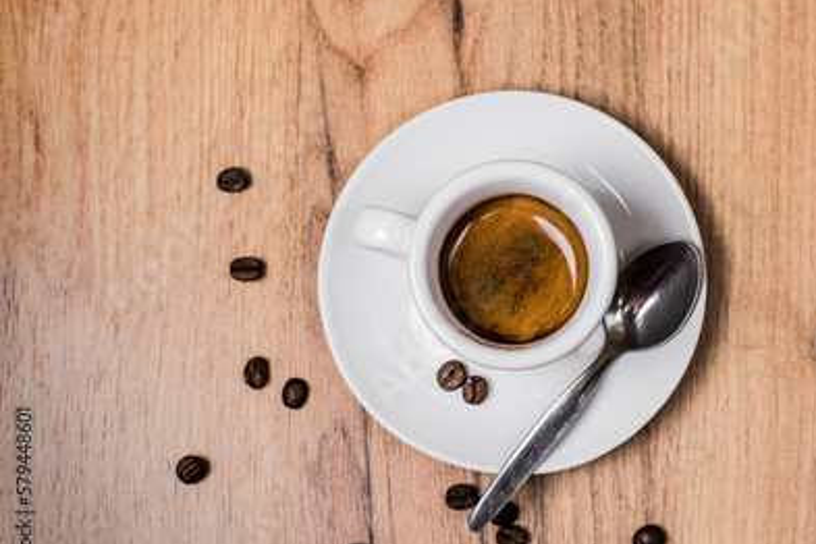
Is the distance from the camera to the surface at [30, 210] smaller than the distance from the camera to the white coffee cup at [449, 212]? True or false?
False.
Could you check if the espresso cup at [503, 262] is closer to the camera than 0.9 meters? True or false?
True.
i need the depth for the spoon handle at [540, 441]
0.373 meters.
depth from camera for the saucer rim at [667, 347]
0.380 meters.
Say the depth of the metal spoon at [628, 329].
0.375 meters.
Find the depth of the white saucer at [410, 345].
0.384 meters.
